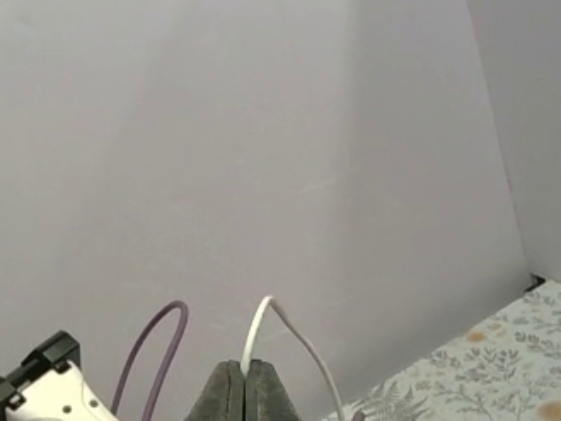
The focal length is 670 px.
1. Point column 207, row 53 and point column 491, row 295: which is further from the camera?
point column 491, row 295
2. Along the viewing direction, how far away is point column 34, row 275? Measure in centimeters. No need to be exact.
85
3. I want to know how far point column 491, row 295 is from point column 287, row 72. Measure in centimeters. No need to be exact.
55
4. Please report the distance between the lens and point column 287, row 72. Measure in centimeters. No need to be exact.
95
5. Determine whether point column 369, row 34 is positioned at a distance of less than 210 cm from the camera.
Yes.
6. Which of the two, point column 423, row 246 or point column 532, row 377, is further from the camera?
point column 423, row 246
